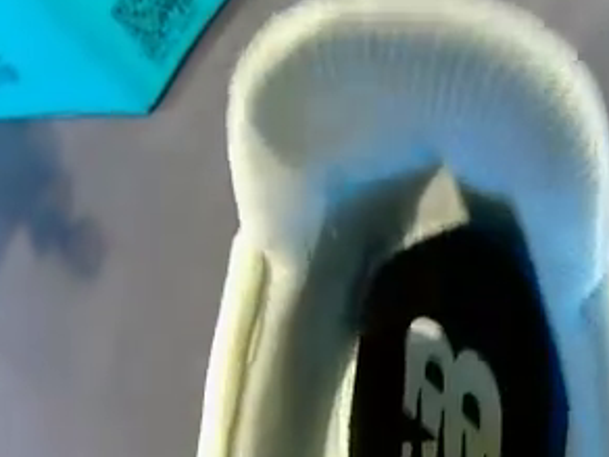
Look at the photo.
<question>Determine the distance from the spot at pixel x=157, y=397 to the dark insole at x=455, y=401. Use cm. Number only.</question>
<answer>12.2</answer>
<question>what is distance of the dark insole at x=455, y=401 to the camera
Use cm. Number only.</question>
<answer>11.1</answer>
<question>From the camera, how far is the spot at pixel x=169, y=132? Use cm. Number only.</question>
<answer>20.9</answer>
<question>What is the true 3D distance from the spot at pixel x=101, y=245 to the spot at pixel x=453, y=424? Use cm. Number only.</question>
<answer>17.9</answer>
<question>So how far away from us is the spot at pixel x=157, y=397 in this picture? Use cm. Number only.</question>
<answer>16.8</answer>
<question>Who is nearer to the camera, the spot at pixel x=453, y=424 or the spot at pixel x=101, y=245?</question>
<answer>spot at pixel x=453, y=424</answer>
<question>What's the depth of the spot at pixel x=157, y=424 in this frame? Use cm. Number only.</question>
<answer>16.5</answer>
